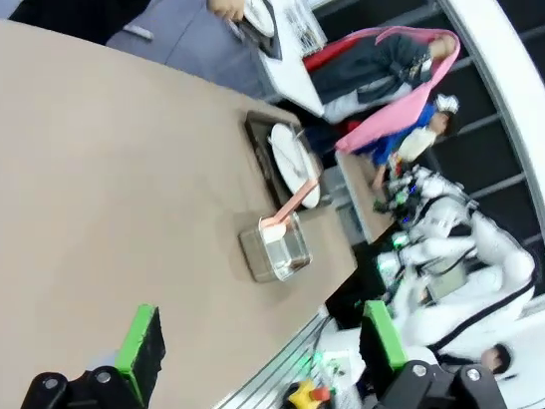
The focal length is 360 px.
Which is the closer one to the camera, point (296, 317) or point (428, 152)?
point (296, 317)

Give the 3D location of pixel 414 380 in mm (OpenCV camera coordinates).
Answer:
(43, 52, 94)

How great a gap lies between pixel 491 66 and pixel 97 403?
204.67 inches

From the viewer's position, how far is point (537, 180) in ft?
12.34

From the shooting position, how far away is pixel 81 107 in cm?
44.5

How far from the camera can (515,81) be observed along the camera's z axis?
3789 millimetres

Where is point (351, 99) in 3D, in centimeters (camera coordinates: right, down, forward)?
(46.7, -62.0, 204.5)

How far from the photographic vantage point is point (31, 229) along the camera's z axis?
0.33 meters

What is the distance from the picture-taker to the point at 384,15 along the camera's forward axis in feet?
15.71

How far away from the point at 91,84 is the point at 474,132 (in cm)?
499.1

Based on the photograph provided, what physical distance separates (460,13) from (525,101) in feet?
4.82

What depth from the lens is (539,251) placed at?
401.1 cm

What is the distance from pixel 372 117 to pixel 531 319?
12.383 feet

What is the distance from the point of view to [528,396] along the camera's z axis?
2242mm

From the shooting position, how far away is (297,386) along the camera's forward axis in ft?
2.86

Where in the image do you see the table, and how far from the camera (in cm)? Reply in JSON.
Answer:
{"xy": [69, 187], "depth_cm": 39.1}

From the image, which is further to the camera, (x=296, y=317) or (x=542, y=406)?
(x=542, y=406)

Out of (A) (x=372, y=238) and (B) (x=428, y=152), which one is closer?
(A) (x=372, y=238)

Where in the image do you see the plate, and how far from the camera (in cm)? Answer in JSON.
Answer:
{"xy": [288, 158], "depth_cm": 102.0}
